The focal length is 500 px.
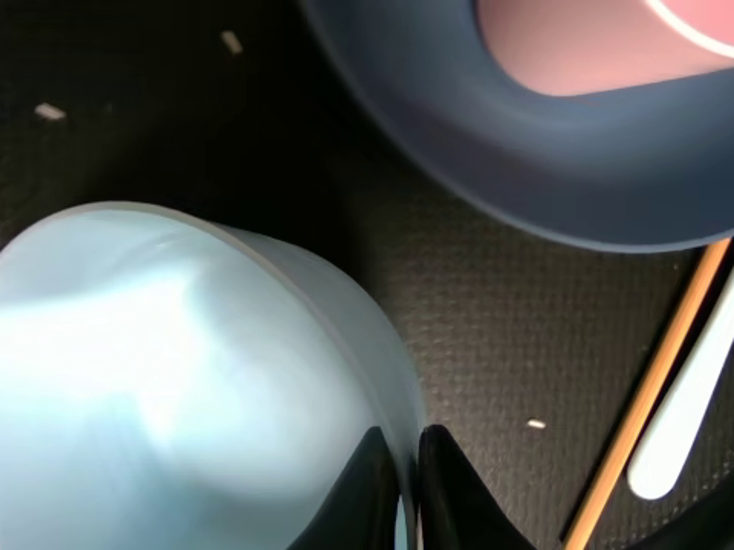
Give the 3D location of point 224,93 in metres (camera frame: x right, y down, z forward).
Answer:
(-0.044, -0.057, 0.159)

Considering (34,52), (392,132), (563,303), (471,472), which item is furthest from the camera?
(563,303)

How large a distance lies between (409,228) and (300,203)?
37mm

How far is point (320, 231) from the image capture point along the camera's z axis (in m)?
0.167

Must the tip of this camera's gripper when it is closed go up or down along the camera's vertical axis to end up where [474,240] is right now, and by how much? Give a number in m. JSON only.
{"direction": "up", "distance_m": 0.046}

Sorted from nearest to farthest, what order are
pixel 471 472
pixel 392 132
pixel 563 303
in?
pixel 471 472
pixel 392 132
pixel 563 303

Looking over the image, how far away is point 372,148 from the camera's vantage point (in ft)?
0.547

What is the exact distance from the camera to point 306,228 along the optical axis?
0.167m

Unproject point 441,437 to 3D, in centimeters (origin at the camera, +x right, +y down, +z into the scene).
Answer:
(1.3, 2.8, 8.5)

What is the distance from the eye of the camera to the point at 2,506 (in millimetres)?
120

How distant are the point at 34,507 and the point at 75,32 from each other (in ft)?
0.427

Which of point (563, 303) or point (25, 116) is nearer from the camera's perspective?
point (25, 116)

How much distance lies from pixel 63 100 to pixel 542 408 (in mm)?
189

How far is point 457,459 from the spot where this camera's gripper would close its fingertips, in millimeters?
20

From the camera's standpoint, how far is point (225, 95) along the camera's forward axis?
159mm

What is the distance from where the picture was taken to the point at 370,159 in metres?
0.167

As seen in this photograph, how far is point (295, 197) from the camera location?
6.51 inches

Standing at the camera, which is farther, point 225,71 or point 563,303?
point 563,303

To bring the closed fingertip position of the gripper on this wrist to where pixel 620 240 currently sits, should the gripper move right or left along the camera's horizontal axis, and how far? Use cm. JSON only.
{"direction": "right", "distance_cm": 6.2}

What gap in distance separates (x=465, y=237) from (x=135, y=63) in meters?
0.118

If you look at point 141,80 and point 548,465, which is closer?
point 141,80

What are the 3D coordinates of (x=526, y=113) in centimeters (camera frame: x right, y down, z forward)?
(5.6, -5.7, 17.0)

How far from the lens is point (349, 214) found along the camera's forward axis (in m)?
0.168

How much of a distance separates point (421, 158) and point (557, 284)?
0.290 ft

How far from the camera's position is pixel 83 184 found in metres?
0.157

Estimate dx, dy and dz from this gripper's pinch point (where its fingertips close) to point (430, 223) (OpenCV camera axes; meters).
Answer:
(0.015, -0.052, 0.077)

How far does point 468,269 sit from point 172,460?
0.114 meters
